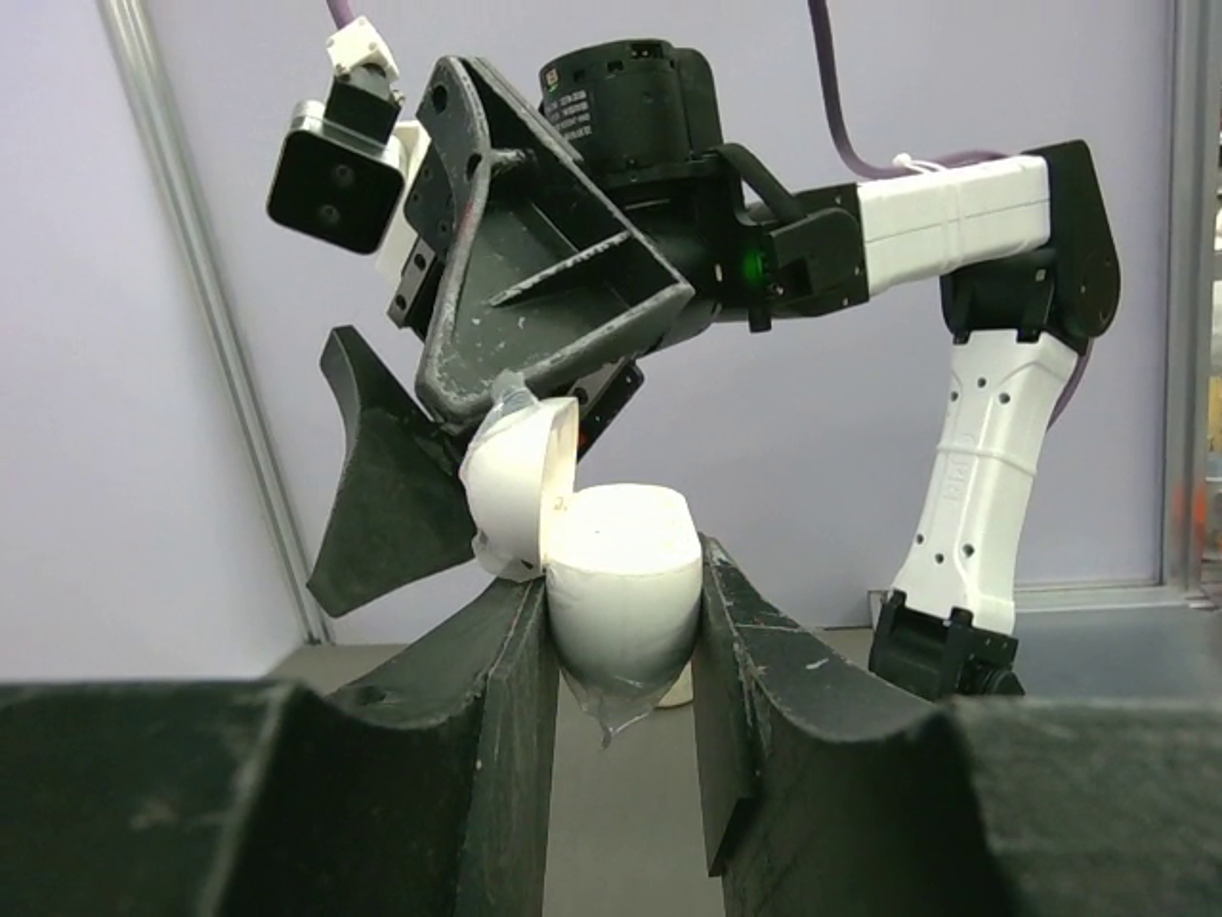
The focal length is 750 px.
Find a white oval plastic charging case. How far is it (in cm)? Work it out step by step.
Location: (617, 554)
Edges: (497, 423), (686, 662)
Span in pixels = sqrt((686 - 497)^2 + (662 - 423)^2) = 305 px
Actual span: about 4.7 cm
Depth = focal length * actual span / span in pixels = 750 * 4.7 / 305 = 11.6 cm
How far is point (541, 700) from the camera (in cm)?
10.2
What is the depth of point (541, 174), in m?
0.214
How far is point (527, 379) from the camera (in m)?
0.171
